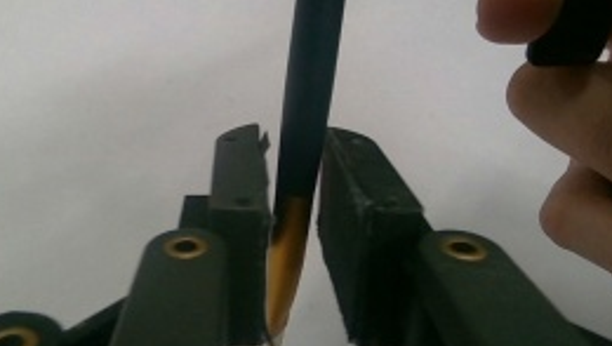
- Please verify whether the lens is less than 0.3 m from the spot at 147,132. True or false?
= true
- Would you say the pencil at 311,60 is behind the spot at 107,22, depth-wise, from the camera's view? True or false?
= false
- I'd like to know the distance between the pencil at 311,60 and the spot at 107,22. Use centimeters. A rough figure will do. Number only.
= 20
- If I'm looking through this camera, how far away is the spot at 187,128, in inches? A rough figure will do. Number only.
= 9
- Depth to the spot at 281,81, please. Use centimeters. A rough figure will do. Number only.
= 26
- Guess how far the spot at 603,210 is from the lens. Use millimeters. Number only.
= 148
